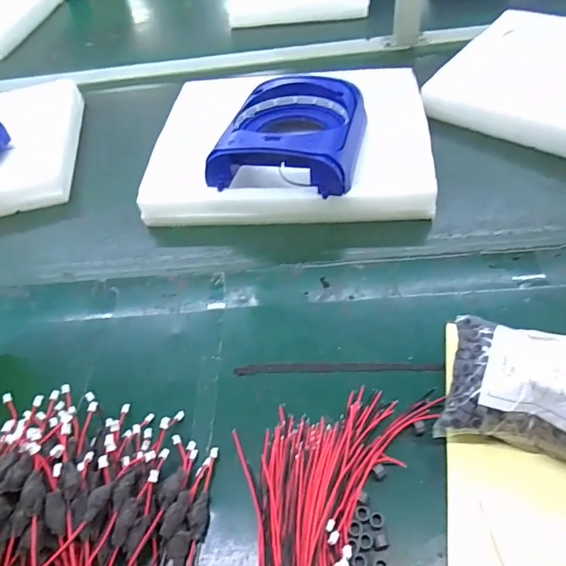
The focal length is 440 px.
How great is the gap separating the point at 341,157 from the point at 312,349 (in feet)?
0.719

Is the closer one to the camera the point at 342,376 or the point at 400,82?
the point at 342,376

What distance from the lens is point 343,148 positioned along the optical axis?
49.6 centimetres

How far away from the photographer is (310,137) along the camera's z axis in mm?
489

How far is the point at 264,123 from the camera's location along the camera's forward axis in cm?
56.5

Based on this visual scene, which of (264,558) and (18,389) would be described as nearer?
(264,558)

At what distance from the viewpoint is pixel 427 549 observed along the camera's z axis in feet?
0.976

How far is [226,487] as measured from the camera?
339 millimetres

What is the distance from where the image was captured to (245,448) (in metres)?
0.356

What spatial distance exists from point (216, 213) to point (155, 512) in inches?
12.80

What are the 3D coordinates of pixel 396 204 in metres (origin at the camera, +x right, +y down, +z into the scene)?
(0.125, -0.086, 0.483)

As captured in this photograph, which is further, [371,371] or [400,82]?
[400,82]

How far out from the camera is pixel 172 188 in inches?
20.64

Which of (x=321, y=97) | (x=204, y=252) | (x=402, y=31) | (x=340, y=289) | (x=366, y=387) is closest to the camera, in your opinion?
(x=366, y=387)

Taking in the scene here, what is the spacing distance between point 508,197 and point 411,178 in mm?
120

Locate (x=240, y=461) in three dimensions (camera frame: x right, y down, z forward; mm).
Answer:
(-34, 142, 350)

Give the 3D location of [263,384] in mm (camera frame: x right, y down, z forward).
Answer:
(-18, 90, 391)

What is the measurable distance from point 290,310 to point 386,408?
13.3 centimetres

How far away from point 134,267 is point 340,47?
57.9cm

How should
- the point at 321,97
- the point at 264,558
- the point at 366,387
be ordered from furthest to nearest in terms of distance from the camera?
the point at 321,97 → the point at 366,387 → the point at 264,558

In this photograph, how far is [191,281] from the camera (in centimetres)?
47.8

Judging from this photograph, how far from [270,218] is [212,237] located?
0.254 feet

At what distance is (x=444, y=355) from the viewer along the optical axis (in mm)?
389
